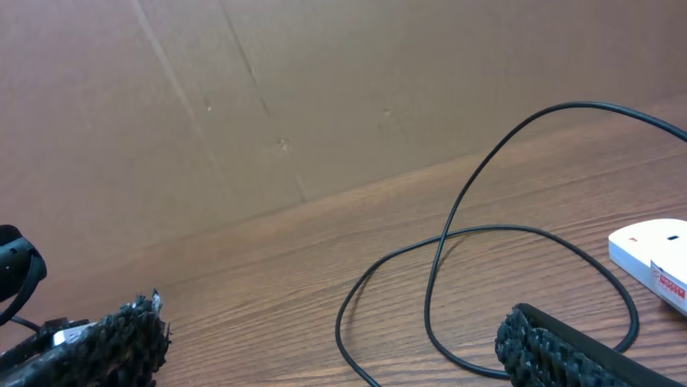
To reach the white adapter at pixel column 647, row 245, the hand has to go right.
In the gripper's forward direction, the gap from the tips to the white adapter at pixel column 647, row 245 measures 0.166 metres.
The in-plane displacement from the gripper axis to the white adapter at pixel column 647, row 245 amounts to 0.247 metres to the right and 0.084 metres down.
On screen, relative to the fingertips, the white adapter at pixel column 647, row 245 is higher.
